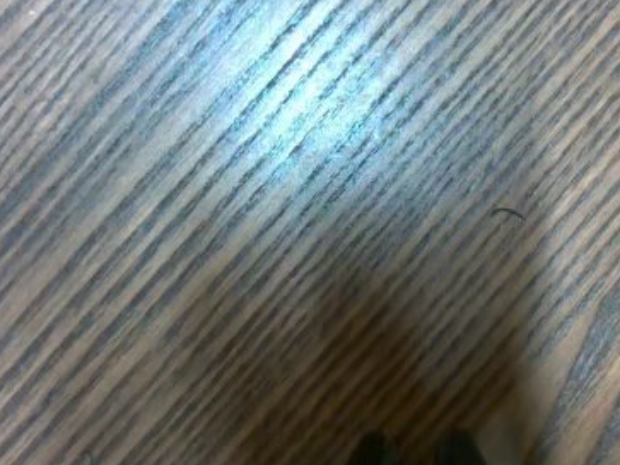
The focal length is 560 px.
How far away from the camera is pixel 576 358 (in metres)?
0.094

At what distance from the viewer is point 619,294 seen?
9.3 cm

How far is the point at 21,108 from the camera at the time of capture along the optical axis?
0.334 feet

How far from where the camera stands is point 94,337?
0.101 m

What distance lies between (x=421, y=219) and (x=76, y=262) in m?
0.059

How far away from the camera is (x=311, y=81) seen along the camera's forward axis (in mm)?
98

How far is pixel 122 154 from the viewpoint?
10.0cm

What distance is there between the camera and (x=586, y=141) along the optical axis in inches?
3.68

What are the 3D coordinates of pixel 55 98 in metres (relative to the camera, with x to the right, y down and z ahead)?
(-0.041, -0.022, 0.101)

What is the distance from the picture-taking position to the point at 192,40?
0.099 m

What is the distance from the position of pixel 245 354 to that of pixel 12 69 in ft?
0.198

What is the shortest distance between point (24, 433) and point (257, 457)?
3.9 centimetres

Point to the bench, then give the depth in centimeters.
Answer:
(200,158), 9.9 centimeters

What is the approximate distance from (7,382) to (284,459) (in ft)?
0.158

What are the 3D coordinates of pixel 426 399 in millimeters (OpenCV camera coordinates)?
(21, 30, 96)
